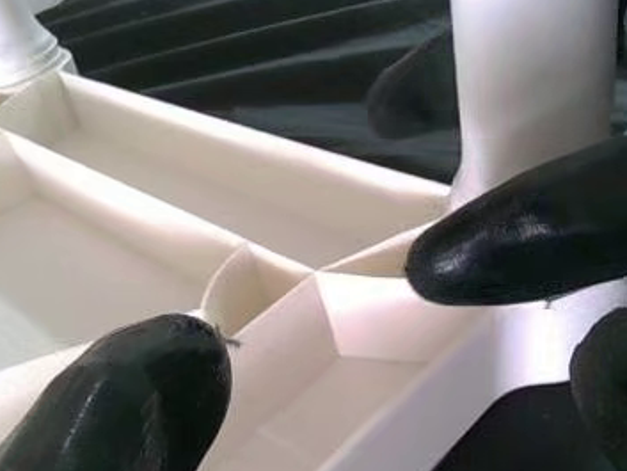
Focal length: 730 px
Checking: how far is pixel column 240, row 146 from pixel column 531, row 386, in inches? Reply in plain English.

Roughly 5.9 in in a straight line.

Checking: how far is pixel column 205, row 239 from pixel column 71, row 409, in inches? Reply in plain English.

Roughly 6.7 in in a straight line.

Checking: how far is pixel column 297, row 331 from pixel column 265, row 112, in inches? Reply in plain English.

Roughly 7.8 in in a straight line.

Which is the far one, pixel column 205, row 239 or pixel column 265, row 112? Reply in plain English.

The farther one is pixel column 265, row 112.

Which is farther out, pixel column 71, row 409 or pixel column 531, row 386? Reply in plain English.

Pixel column 531, row 386 is further away.

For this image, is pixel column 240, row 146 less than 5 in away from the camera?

No.

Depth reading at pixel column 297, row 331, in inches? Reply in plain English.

Looks like 7.7 in.

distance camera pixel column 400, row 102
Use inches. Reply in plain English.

8.3 in, roughly.

